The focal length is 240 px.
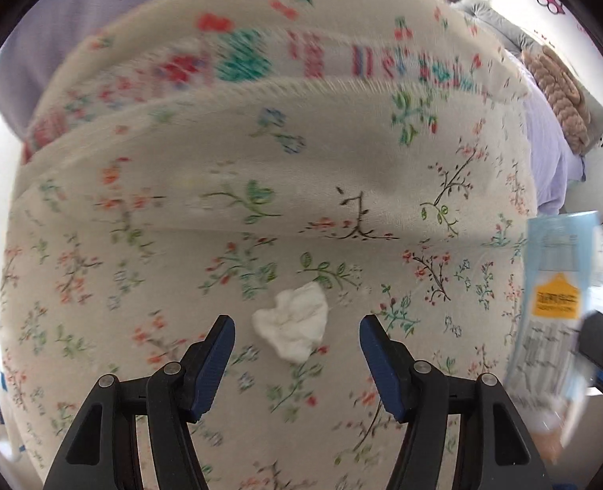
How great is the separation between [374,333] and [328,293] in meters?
0.073

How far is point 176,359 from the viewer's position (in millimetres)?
130

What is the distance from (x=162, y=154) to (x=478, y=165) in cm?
19.1

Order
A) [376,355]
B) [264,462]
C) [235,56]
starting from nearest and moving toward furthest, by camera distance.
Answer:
1. [235,56]
2. [376,355]
3. [264,462]

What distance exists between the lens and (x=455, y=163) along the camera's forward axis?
0.125m

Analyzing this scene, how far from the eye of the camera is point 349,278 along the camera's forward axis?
17.3 centimetres

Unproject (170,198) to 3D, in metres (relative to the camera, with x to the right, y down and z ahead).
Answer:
(-0.063, -0.023, 0.103)

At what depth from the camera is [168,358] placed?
129mm

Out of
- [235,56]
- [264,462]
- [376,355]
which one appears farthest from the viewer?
[264,462]

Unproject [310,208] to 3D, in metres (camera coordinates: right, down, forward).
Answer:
(0.004, -0.017, 0.115)

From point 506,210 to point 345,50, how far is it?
0.192m

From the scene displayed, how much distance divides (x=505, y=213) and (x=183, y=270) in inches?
10.37

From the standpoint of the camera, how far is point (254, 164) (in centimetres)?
10.0

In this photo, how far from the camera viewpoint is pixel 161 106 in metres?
0.074

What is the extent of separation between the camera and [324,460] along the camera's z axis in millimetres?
121

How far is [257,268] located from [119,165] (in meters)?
0.108

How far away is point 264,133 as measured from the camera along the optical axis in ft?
0.295

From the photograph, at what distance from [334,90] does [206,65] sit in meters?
0.050

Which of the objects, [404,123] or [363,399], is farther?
[363,399]

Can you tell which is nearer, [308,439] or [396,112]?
[396,112]

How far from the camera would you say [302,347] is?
0.149 m

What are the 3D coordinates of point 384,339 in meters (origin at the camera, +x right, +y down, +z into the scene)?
(0.034, 0.038, 0.090)
